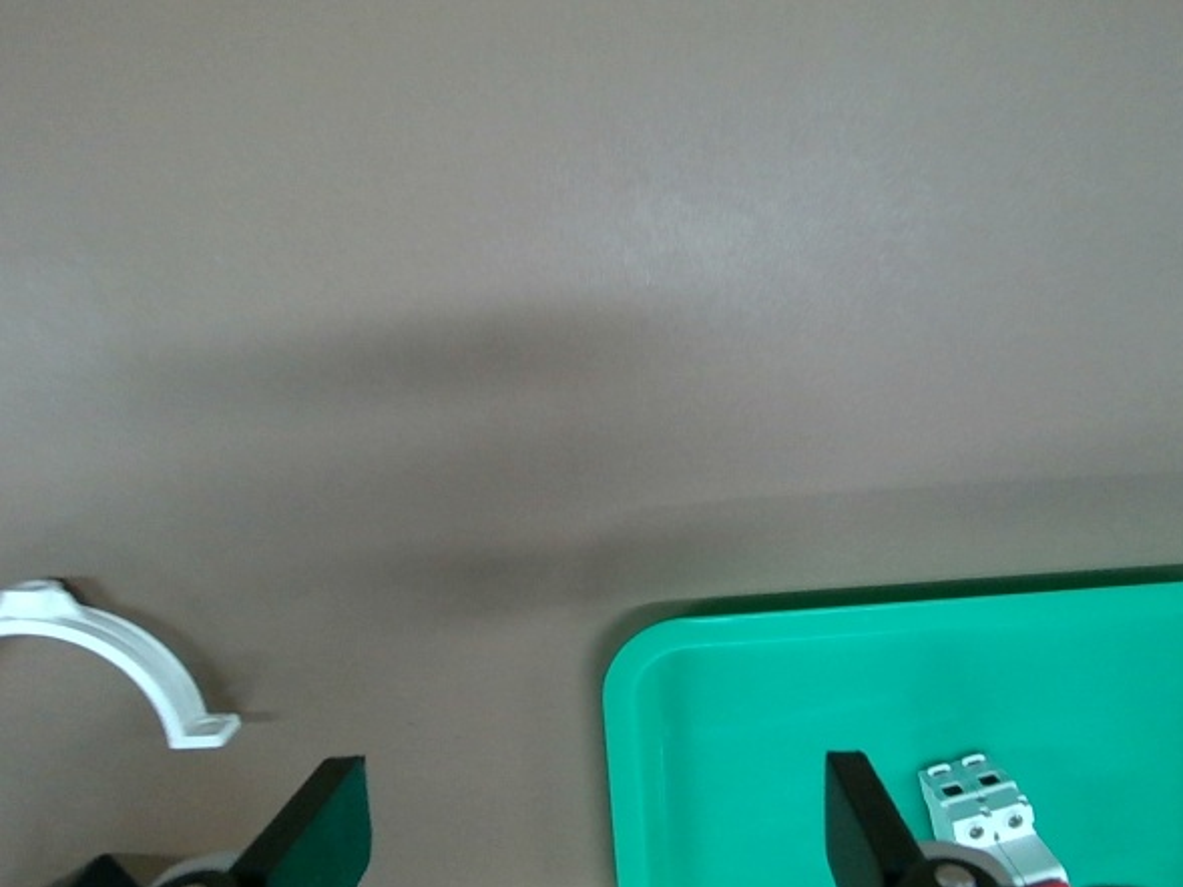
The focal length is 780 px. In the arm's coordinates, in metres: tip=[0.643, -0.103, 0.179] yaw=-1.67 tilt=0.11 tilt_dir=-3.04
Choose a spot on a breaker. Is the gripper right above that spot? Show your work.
Breaker: pixel (995, 819)
Going straight down, the gripper lands at: (609, 529)
Offset right in the picture ~ 0.165 m
Offset up in the picture ~ -0.125 m
Picture right, in the arm's axes = (cos(yaw), sin(yaw)) = (cos(-1.67), sin(-1.67)) = (-0.099, -0.995)
Picture up, in the arm's axes = (-sin(yaw), cos(yaw)) = (0.995, -0.099)
Move = offset right * picture right + offset up * picture up = 0.165 * (-0.099, -0.995) + (-0.125) * (0.995, -0.099) = (-0.141, -0.152) m
Goal = tip + move = (0.643, -0.103) + (-0.141, -0.152) = (0.502, -0.255) m
Length of the move = sqrt((-0.141)**2 + (-0.152)**2) = 0.207 m
Lined up (within 0.02 m)? 0.207 >= 0.02, so no
